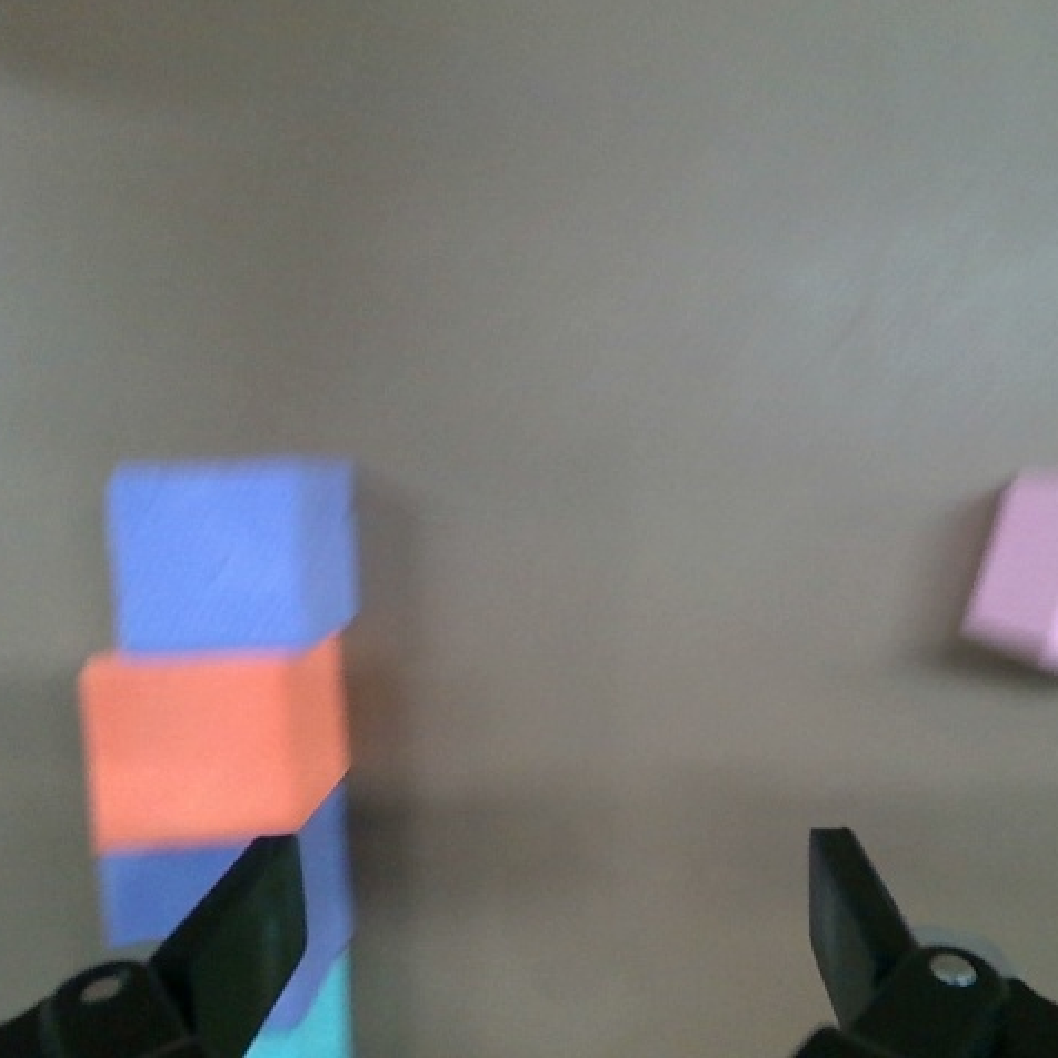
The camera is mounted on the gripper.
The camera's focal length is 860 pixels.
Suppose a toy car drives from the light blue block at 234,556 straight to the photo's right side. Does it have to cross the middle of the photo?
Yes.
Would nudging the camera leftward bring the purple block at 154,890 closer to the middle of the view?
Yes.
